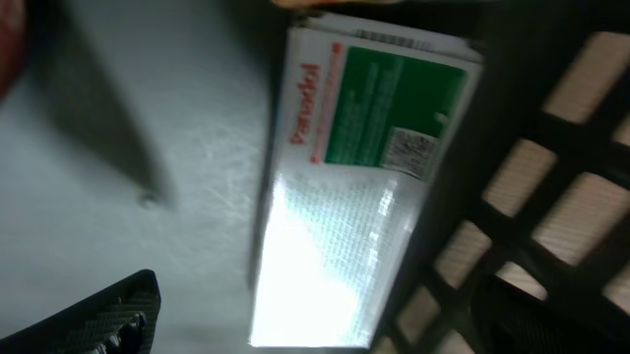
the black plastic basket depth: 10.1 cm
